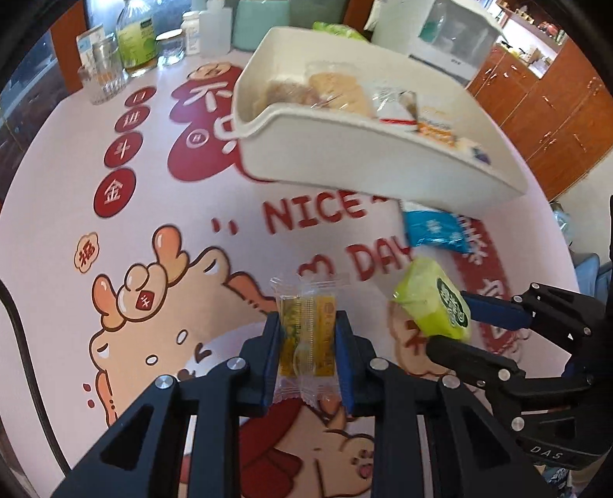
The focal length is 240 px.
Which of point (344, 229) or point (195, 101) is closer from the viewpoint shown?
point (344, 229)

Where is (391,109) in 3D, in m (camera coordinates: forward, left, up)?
(0.236, -0.100, 0.166)

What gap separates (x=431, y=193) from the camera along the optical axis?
0.697 ft

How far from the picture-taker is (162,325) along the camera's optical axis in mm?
148

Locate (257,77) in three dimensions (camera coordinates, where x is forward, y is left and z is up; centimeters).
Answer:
(19.7, 4.9, 17.7)

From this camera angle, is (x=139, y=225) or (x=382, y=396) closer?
(x=382, y=396)

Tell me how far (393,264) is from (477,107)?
0.298m

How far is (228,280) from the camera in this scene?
17.2cm

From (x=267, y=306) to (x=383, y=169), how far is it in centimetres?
14.5

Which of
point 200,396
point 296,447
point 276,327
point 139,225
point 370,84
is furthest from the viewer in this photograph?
point 370,84

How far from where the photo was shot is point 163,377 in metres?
0.063

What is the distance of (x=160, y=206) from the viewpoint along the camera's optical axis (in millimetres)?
185

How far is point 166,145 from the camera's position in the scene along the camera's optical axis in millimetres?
215

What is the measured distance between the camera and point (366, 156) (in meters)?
0.175

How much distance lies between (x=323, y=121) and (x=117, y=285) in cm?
20.2

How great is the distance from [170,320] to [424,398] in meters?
0.166

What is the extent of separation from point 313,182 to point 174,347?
180 millimetres

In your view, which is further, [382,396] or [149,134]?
[149,134]

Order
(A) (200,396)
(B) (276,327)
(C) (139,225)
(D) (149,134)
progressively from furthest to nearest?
(D) (149,134) → (C) (139,225) → (B) (276,327) → (A) (200,396)

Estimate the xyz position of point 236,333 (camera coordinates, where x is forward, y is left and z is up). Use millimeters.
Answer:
(158, 49, -60)

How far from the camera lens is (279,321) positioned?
11.0cm

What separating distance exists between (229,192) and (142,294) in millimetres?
116

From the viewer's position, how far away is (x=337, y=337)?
3.94 inches
